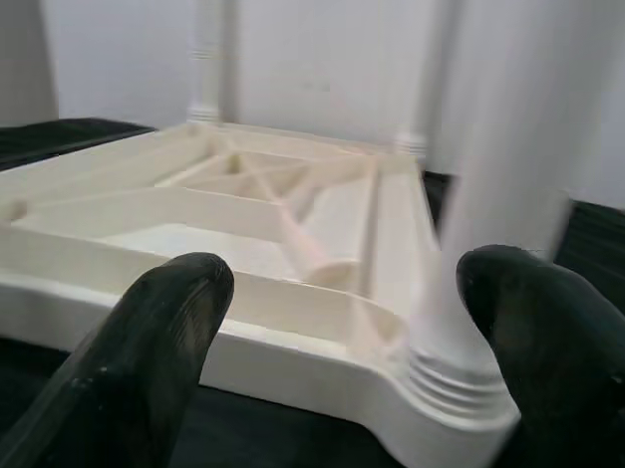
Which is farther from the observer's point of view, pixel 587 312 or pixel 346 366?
pixel 346 366

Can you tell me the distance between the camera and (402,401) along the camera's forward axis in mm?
159

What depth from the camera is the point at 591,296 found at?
0.068 meters

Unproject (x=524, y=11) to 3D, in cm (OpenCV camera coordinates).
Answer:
(6.1, -6.4, 11.4)

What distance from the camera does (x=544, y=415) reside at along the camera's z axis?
71 millimetres

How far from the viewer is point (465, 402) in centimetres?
14.6

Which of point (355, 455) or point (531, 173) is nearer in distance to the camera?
point (531, 173)

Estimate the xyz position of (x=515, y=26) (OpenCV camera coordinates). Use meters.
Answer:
(0.059, -0.060, 0.116)

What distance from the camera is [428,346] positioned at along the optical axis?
0.487 ft

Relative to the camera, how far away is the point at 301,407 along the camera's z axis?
193 mm

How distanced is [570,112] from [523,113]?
1.2 centimetres

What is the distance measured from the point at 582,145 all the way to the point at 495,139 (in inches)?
0.91

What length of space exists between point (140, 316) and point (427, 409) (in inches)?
4.87

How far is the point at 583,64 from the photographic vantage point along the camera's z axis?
0.107 meters

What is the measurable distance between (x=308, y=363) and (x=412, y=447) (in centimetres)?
5.4

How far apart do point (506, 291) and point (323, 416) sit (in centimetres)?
13.7

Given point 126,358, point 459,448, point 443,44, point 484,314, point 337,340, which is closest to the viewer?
point 126,358

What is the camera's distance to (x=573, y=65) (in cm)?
10.8

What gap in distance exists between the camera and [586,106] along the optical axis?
0.359 feet

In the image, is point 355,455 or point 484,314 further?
point 355,455

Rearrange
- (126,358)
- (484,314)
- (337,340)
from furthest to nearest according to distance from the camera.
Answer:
(337,340)
(484,314)
(126,358)

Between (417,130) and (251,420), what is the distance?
0.525 m

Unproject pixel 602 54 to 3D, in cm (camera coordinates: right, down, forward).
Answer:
(7.6, -4.7, 10.5)
